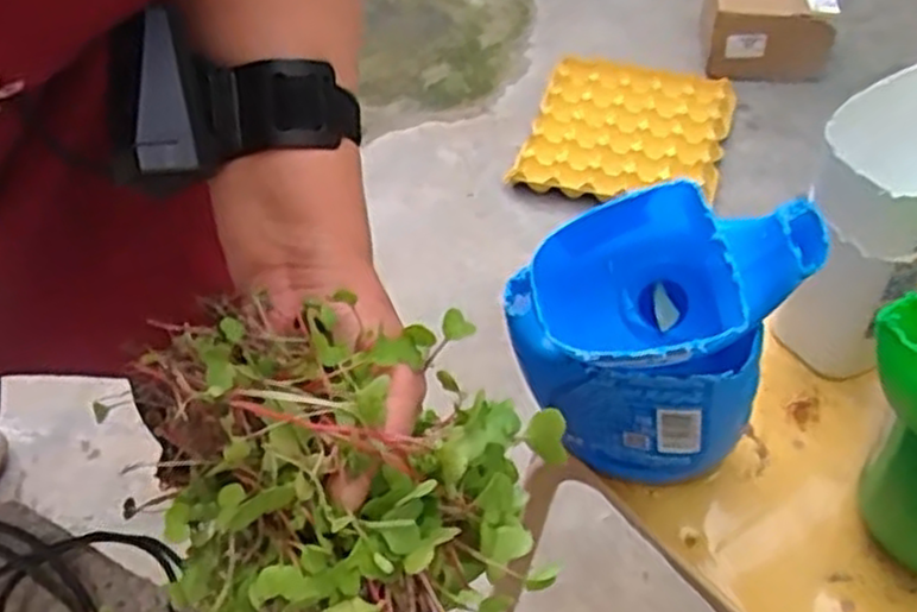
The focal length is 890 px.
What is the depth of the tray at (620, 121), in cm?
134.4
